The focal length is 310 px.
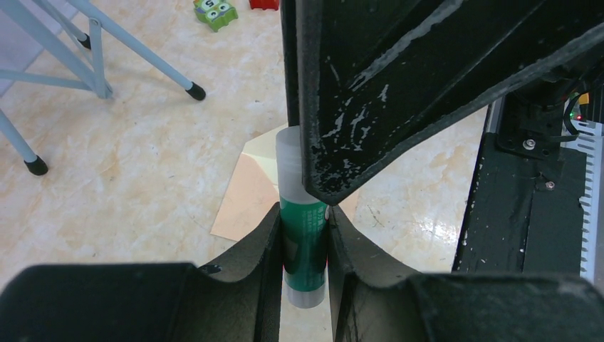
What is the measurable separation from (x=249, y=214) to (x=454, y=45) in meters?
0.336

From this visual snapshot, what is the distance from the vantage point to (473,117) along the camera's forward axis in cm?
40.5

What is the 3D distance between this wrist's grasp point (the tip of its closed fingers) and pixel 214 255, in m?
0.252

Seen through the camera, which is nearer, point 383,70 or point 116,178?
point 383,70

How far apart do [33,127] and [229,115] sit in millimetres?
303

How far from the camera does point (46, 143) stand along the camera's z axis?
1.462 feet

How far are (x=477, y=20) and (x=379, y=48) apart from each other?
0.066 feet

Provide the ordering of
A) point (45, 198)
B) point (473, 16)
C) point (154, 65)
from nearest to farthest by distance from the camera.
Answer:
point (473, 16)
point (154, 65)
point (45, 198)

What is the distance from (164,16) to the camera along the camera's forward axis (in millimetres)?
533

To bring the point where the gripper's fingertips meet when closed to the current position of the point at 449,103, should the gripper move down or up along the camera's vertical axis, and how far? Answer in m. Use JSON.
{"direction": "up", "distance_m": 0.035}

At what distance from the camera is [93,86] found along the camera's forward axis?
0.421 meters

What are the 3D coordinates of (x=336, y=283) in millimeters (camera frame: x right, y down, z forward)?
(10, 40, 109)

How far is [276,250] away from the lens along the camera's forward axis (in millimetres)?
106

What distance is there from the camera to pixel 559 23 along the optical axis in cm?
5.8

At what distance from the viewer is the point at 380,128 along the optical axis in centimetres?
7.7

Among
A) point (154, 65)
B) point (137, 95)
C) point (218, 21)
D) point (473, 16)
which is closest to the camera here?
point (473, 16)

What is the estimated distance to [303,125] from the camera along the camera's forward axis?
0.248 ft

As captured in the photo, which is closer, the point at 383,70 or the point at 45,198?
the point at 383,70

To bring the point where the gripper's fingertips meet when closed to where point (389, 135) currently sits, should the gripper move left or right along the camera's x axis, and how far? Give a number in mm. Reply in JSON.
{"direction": "right", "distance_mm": 21}

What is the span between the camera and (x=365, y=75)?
6.8 cm

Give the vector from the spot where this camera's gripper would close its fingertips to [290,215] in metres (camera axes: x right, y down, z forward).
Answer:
(-0.006, -0.003, -0.036)

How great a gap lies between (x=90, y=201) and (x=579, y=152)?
62.1 centimetres

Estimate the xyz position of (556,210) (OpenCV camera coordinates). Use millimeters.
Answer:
(282, 45, 343)

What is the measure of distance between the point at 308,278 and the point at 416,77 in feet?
0.303

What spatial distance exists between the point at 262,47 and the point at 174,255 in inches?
13.01

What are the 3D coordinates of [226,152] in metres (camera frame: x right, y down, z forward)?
(-0.109, -0.025, 0.415)
